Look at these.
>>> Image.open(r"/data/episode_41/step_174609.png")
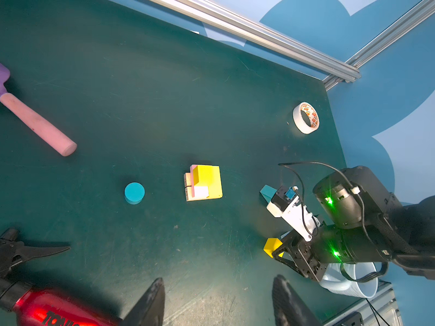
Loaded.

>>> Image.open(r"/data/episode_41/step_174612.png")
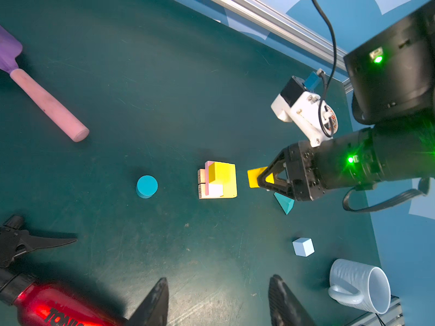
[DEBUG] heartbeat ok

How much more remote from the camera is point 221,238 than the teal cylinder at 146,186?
6.3 cm
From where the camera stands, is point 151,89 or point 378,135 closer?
point 378,135
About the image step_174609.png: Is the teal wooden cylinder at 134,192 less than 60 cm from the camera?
yes
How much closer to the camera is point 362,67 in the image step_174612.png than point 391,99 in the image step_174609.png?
47.5 cm
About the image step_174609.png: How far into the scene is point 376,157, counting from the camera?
64.2 cm
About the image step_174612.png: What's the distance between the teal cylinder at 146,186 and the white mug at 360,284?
48.7 cm
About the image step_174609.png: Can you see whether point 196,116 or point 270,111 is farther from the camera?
point 270,111
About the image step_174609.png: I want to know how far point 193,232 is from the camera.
34.7 cm
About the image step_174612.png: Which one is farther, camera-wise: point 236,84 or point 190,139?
point 236,84
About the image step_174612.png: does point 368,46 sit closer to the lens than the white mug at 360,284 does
yes
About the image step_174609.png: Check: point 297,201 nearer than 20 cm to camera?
no
